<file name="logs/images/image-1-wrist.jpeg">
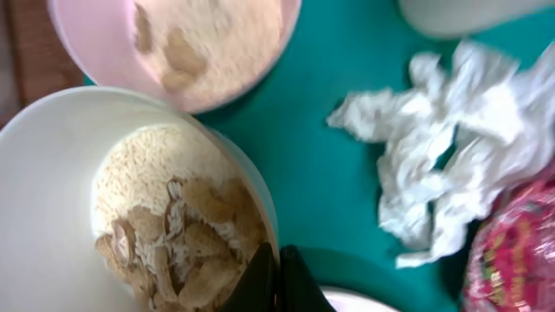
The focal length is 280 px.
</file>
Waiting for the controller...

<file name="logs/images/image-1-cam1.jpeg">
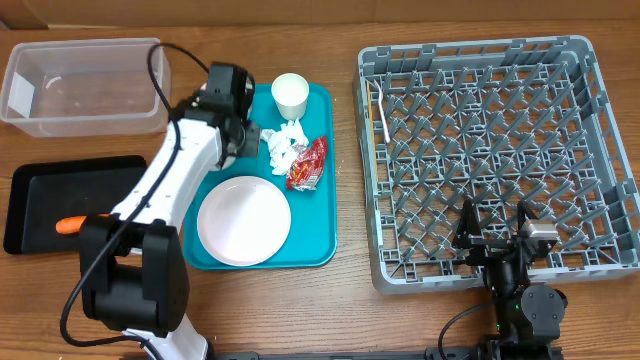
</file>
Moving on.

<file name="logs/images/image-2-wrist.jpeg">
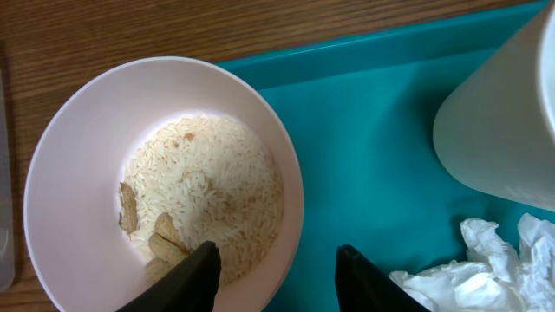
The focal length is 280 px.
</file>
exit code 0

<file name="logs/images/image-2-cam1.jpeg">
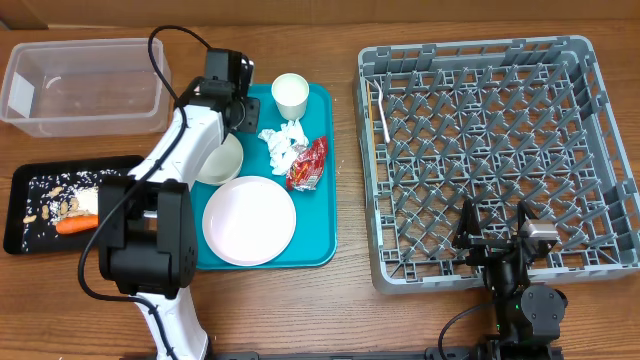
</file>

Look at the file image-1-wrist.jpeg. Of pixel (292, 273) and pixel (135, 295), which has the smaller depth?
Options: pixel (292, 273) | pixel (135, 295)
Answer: pixel (292, 273)
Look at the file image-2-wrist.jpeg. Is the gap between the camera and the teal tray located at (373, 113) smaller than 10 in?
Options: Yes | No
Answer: Yes
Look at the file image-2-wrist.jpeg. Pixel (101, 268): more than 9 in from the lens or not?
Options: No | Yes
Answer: No
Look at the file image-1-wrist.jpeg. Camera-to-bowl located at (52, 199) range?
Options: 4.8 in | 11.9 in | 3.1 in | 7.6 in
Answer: 4.8 in
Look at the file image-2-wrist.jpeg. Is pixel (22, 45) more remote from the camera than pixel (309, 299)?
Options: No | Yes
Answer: Yes
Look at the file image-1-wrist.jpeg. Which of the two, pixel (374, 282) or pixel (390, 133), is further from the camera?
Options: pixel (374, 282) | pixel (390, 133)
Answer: pixel (374, 282)
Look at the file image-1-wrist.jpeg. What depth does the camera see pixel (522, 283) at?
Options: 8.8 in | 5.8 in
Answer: 5.8 in
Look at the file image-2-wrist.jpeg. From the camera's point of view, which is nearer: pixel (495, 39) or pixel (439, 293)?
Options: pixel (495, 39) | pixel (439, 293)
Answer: pixel (439, 293)
